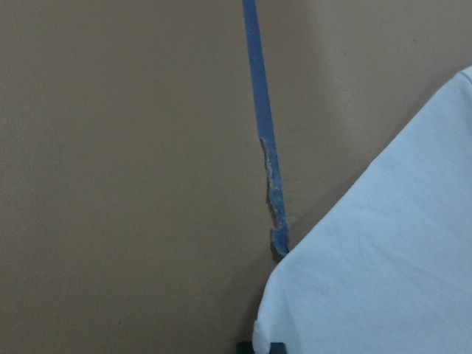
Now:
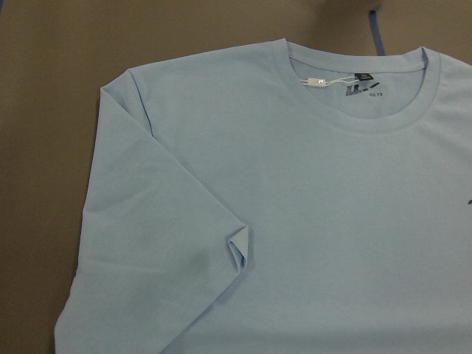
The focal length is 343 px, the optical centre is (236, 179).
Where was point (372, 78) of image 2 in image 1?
out of view
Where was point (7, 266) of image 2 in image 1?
out of view
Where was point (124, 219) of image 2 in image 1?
out of view
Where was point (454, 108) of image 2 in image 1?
out of view
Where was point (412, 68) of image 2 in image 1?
out of view
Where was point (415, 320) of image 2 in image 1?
out of view
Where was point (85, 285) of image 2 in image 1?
out of view
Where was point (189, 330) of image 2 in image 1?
out of view
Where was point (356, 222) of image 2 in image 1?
out of view
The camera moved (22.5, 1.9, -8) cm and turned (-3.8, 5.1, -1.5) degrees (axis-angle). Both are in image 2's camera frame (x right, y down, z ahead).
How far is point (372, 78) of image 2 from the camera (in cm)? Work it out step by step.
In image 1: out of view, so can't triangulate
Estimated depth ~ 36.4 cm
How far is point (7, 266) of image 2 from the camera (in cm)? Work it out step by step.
In image 1: out of view, so can't triangulate
Estimated depth ~ 24.8 cm
